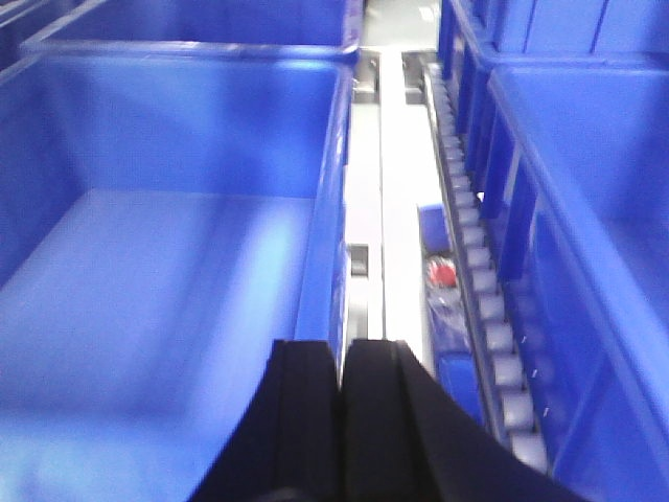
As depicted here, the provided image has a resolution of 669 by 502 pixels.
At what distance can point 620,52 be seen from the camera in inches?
20.51

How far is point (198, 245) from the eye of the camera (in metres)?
0.52

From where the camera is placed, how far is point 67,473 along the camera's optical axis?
0.728 ft

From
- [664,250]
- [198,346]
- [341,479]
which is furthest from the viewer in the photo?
[664,250]

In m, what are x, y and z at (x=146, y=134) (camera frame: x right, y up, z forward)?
(-0.198, 0.104, 0.555)

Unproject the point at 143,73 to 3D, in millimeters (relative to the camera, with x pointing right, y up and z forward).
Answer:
(-189, 159, 524)

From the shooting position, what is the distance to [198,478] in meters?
0.22

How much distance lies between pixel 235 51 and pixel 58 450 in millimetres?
412

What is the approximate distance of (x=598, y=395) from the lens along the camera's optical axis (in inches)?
11.07

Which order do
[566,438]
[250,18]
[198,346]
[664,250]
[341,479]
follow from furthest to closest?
[250,18], [664,250], [198,346], [566,438], [341,479]

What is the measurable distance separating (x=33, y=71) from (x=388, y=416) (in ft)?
1.79

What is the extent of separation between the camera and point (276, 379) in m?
0.10

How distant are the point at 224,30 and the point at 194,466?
862mm

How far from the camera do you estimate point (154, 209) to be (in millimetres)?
556

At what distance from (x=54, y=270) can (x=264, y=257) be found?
19.9 centimetres

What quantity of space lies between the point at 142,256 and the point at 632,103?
1.651ft

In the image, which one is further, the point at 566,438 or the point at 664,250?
the point at 664,250

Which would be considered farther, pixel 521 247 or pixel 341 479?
pixel 521 247

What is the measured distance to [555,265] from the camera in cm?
36.4

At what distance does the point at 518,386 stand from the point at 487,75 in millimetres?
311

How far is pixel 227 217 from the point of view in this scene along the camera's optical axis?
0.56 m

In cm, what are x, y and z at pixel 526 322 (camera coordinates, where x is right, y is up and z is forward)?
(16.1, -7.5, 43.4)

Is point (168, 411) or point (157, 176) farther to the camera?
point (157, 176)
